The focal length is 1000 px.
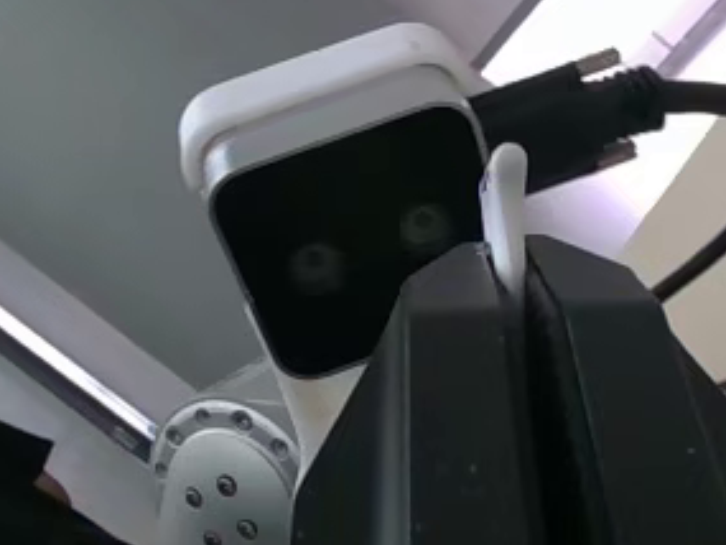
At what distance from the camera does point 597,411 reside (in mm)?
66

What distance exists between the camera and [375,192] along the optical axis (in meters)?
0.159

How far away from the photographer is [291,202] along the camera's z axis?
0.519 feet

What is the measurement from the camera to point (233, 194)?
0.156 m

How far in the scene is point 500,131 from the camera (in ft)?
0.538

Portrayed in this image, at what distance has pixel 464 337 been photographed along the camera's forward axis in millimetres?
74

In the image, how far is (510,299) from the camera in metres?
0.086

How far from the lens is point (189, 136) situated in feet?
0.519

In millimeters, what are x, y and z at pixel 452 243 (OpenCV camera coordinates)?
(14, -5, 163)

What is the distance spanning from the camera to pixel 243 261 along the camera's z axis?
0.163 metres

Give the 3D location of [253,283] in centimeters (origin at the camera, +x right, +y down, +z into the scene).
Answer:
(-1.8, 0.1, 16.5)
